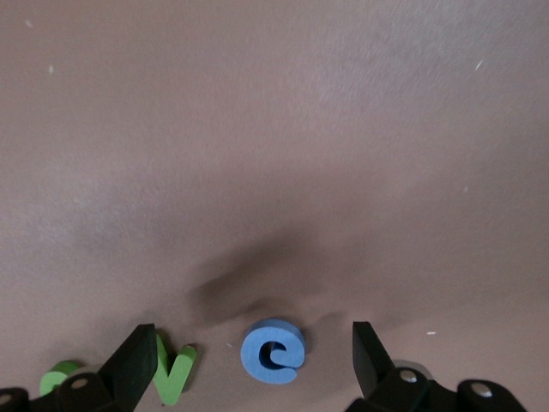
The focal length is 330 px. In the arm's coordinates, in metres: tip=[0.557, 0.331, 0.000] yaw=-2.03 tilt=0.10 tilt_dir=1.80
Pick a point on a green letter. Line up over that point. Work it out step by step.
Green letter: at (168, 381)
Where the gripper would land: (254, 328)
Error right in the image ≈ -0.044 m
Error up in the image ≈ -0.030 m
Image right, in the arm's axes = (cos(yaw), sin(yaw)) = (cos(-2.03), sin(-2.03)) = (-0.443, -0.896)
Image up, in the arm's axes = (-sin(yaw), cos(yaw)) = (0.896, -0.443)
Move = error right × image right + error up × image up = -0.044 × (-0.443, -0.896) + (-0.030) × (0.896, -0.443) = (-0.007, 0.053) m
New position = tip + move = (0.557, 0.331) + (-0.007, 0.053) = (0.550, 0.384) m
Length of the move = √((-0.007)² + 0.053²) = 0.053 m
Lined up to begin with (within 0.02 m)? 0.053 ≥ 0.02, so no
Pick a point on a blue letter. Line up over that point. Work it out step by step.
Blue letter: at (273, 347)
Where the gripper would land: (254, 328)
Error right in the image ≈ 0.009 m
Error up in the image ≈ -0.011 m
Image right, in the arm's axes = (cos(yaw), sin(yaw)) = (cos(-2.03), sin(-2.03)) = (-0.443, -0.896)
Image up, in the arm's axes = (-sin(yaw), cos(yaw)) = (0.896, -0.443)
Move = error right × image right + error up × image up = 0.009 × (-0.443, -0.896) + (-0.011) × (0.896, -0.443) = (-0.014, -0.003) m
New position = tip + move = (0.557, 0.331) + (-0.014, -0.003) = (0.543, 0.328) m
Length of the move = √((-0.014)² + (-0.003)²) = 0.014 m
Lined up to begin with (within 0.02 m)? 0.014 < 0.02, so yes
